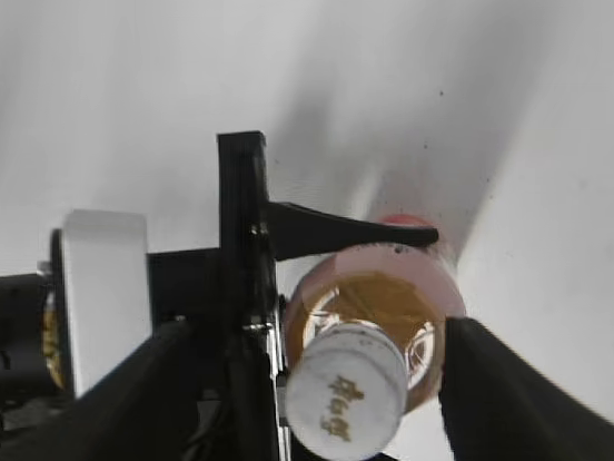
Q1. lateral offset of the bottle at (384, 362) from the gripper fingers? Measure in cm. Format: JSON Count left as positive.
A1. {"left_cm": -1.4}

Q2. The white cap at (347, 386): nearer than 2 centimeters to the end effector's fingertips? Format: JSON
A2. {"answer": true}

